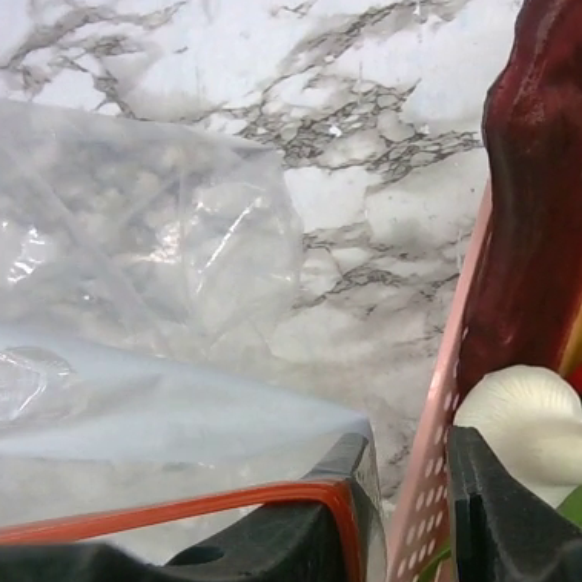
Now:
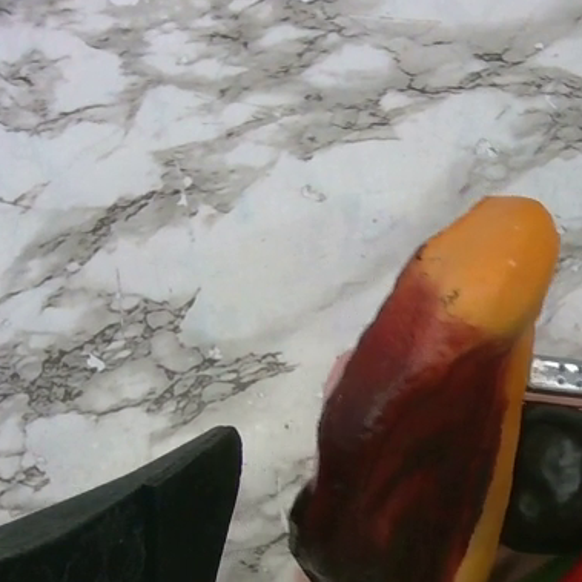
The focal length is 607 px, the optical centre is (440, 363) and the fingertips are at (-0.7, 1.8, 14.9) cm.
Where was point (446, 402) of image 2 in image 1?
out of view
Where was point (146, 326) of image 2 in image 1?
[376, 105]
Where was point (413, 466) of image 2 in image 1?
[579, 79]
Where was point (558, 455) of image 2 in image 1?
out of view
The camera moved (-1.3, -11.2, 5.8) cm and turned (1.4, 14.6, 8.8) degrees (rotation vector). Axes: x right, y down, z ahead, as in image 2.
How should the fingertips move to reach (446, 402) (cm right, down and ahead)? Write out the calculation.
In image 1: out of view, so can't triangulate
Depth by eye ≈ 13.0 cm
Right of the camera = (x − centre x) × depth / focal length = (446 − 440) × 13.0 / 607 = 0.1 cm
Down from the camera = (y − centre y) × depth / focal length = (402 − 363) × 13.0 / 607 = 0.8 cm
Offset = (right, down, depth) − fingertips = (0.1, 0.8, 13.0) − (-0.7, 1.8, 14.9) = (0.8, -1.0, -1.9) cm
If I closed now, would that point be between the fingertips? no
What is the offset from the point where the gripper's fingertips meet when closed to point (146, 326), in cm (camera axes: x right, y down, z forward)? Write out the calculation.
In image 1: (376, 105)
Lens distortion: small
Without the rotation = (376, 105) rotated by (-1.4, -14.6, -8.8) degrees = (172, 131)
Disparity in y = 131 − 326 = -195 px
Pixels from centre = 131 − 363 = -232 px
Depth = (focal length × move down − pixels from centre × move ahead) / disparity = (607 × (-11.2) − (-232) × 5.8) / (-195) = (-6798.4 − (-1345.6)) / (-195) = -5452.8 / (-195) = 28.0 cm
Right of the camera = (x − centre x) × depth / focal length = (146 − 440) × 28.0 / 607 = -13.6 cm
Down from the camera = (y − centre y) × depth / focal length = (326 − 363) × 28.0 / 607 = -1.7 cm
Offset = (right, down, depth) − fingertips = (-13.6, -1.7, 28.0) − (-0.7, 1.8, 14.9) = (-12.9, -3.5, 13.1) cm
If I closed now, would that point be between the fingertips? no
